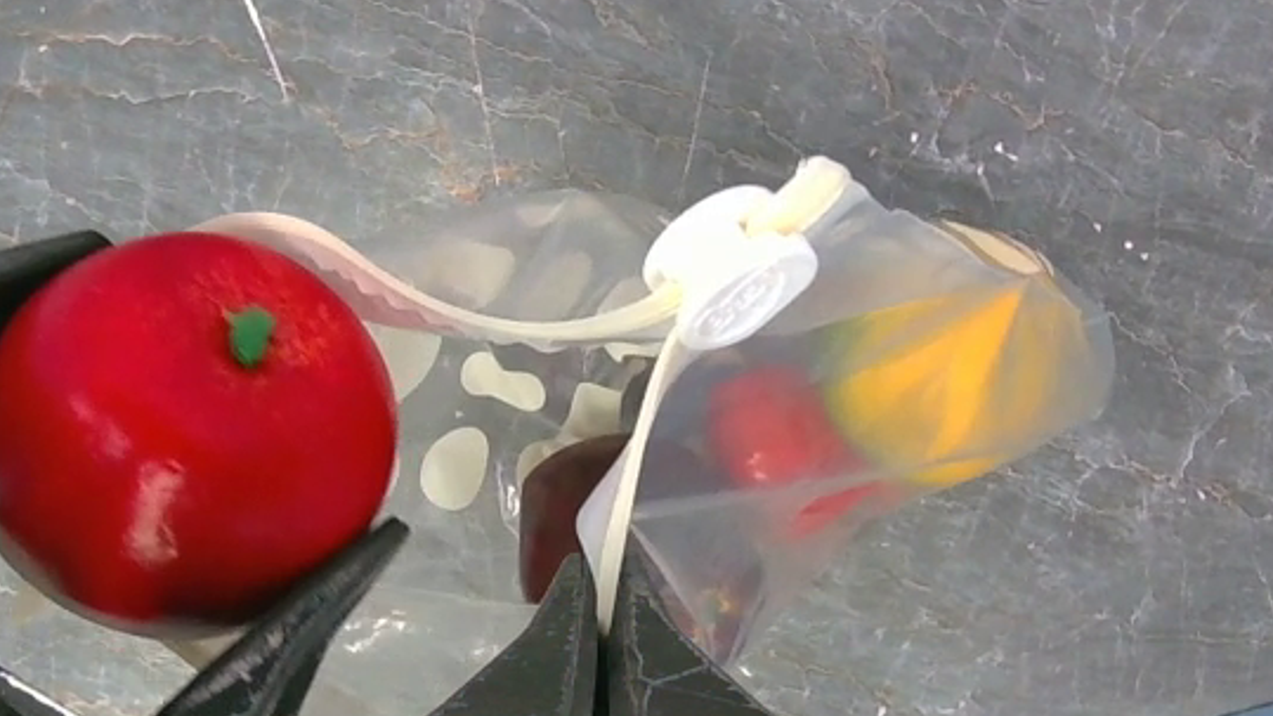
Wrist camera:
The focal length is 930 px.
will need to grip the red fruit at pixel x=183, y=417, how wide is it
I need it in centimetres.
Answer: I'd estimate 7.5 cm.
